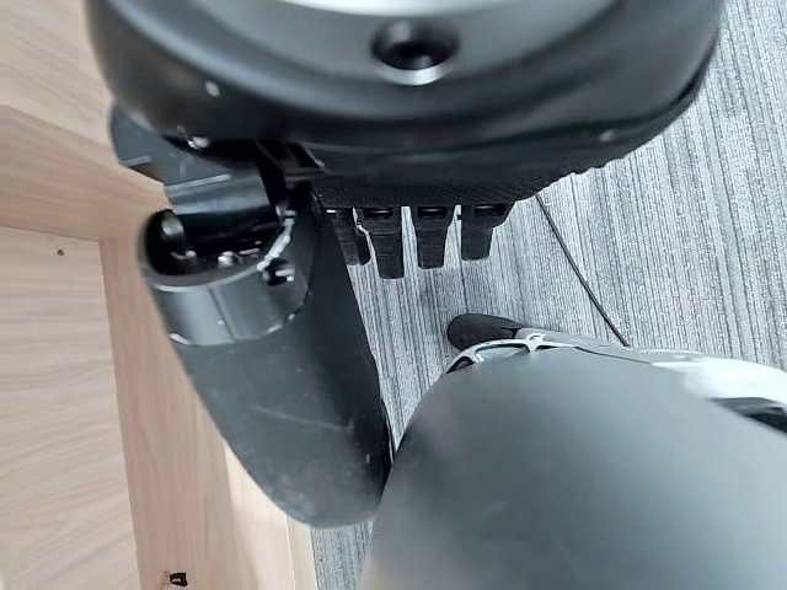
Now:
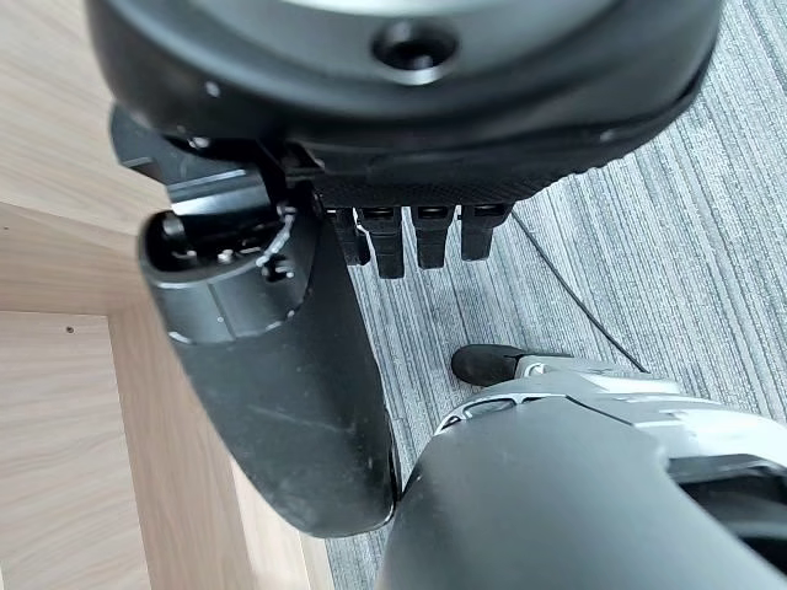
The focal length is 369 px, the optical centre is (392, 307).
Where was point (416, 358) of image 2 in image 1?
[412, 321]
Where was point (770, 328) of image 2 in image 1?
[765, 329]
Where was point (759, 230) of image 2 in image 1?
[773, 230]
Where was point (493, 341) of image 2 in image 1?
[492, 312]
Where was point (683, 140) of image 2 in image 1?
[714, 128]
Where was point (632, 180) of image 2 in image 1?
[656, 163]
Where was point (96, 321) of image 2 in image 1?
[88, 246]
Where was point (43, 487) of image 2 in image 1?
[28, 408]
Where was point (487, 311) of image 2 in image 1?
[489, 284]
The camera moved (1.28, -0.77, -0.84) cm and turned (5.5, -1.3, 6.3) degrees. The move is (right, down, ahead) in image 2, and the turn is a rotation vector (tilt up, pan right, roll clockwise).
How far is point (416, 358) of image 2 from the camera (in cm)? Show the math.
In image 1: (412, 321)
Lens distortion: small
Without the rotation = (412, 321) rotated by (-5.5, 1.3, -6.3) degrees = (424, 354)
Shift in x = 424 - 416 = 8 px, too small to triangulate
Estimated depth ~ 61.2 cm
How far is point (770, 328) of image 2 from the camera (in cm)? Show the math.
In image 1: (765, 329)
Lens distortion: small
Without the rotation = (765, 329) rotated by (-5.5, 1.3, -6.3) degrees = (786, 323)
Shift in x = 786 - 770 = 16 px
Pixels from centre = 786 - 392 = 394 px
Depth = (focal length * move right - pixels from centre * move ahead) / shift = (369 * 1.28 - 394 * (-0.84)) / 16 = (472.32 - (-330.96)) / 16 = 803.28 / 16 = 50.2 cm
